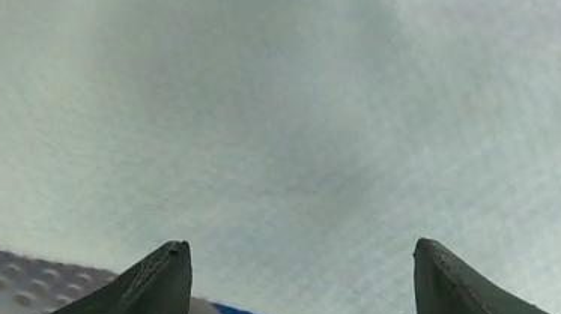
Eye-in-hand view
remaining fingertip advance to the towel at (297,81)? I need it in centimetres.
6 cm
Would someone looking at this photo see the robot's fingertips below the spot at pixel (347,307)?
no
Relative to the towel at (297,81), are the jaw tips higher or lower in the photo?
lower
